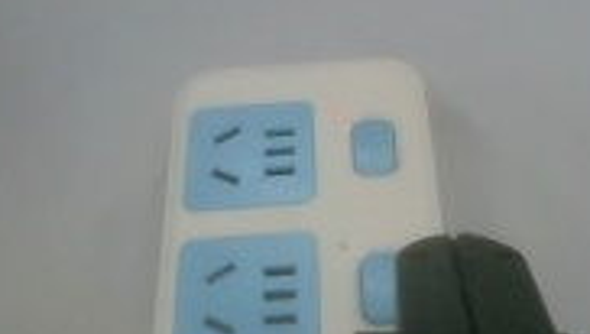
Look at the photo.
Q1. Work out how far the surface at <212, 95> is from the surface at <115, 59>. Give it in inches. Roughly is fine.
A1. 3

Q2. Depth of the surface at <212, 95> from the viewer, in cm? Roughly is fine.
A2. 21

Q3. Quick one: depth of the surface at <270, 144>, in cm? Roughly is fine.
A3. 19

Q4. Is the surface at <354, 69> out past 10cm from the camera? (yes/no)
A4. yes

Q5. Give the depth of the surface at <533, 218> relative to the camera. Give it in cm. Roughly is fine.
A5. 20

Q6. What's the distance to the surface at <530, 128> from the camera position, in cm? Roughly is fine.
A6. 22

